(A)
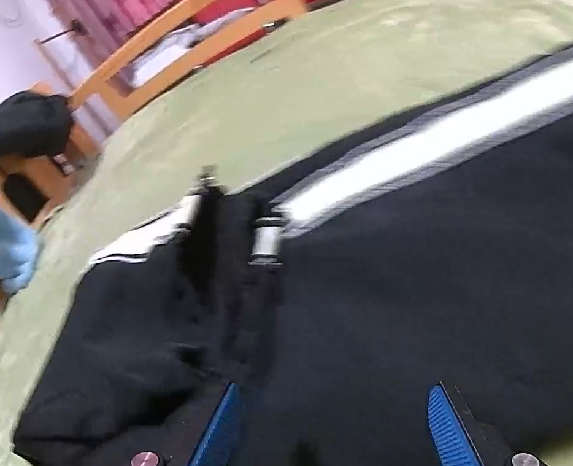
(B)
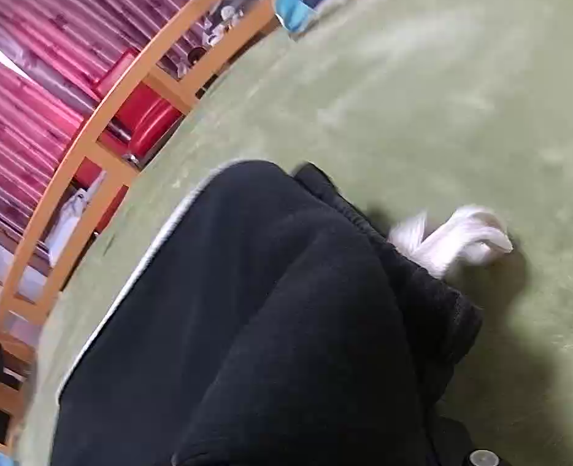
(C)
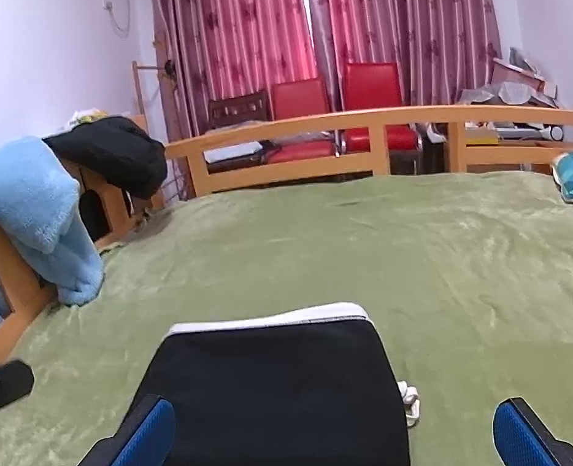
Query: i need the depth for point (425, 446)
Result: Roughly 335 mm
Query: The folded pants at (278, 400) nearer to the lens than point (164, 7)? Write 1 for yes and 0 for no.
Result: 1
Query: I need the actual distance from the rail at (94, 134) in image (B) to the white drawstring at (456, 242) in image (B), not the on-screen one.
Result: Roughly 1112 mm
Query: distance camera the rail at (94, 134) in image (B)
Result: Roughly 993 mm
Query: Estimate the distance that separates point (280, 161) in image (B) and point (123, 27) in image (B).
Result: Roughly 2269 mm
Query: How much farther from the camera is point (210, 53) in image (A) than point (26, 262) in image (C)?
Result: 277 mm
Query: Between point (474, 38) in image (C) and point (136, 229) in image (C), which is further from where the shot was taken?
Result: Point (474, 38) in image (C)
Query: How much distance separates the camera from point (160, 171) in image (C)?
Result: Roughly 1148 mm
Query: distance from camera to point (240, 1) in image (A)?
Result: Roughly 1905 mm
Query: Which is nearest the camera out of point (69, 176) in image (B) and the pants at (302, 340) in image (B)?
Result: The pants at (302, 340) in image (B)
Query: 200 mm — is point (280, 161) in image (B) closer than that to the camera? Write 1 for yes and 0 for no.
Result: 0
